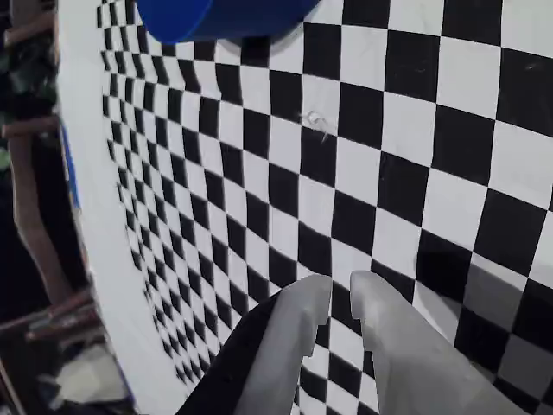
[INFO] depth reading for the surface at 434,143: 13.8 cm
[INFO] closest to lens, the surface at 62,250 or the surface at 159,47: the surface at 159,47
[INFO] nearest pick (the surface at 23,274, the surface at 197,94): the surface at 197,94
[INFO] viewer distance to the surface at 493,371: 13.8 cm
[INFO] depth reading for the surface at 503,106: 11.6 cm
